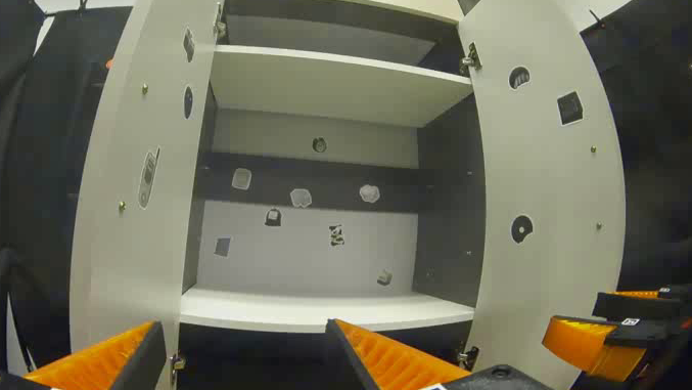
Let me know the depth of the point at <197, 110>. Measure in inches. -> 14.2in
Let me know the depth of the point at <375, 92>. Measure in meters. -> 0.593m
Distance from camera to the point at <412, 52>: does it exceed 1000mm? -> No
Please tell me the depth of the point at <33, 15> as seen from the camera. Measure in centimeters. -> 55.5cm
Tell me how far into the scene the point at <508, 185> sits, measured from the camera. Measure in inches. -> 18.4in
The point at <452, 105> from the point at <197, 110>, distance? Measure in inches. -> 19.6in
